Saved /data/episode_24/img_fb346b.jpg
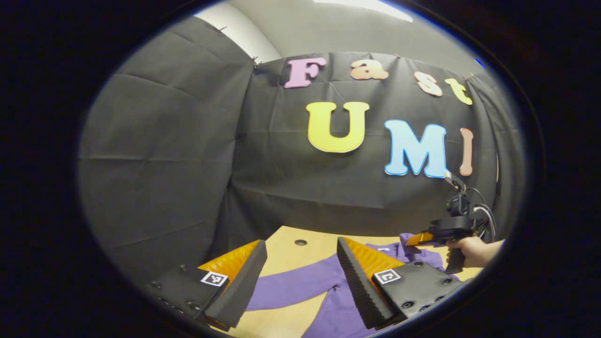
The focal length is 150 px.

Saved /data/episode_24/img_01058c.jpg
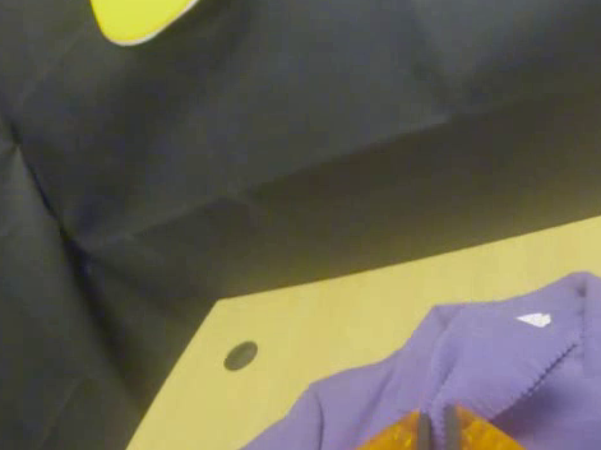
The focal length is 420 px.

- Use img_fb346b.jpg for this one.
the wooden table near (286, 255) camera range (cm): 50.6
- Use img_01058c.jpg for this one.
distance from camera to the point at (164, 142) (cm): 54.5
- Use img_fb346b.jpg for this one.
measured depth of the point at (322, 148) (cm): 81.8
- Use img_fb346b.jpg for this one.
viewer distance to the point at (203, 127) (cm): 73.7
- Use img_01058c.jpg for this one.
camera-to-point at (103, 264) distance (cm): 75.4
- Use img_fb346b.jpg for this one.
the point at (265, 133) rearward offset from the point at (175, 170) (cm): 36.2
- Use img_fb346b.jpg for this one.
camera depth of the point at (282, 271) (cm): 39.5
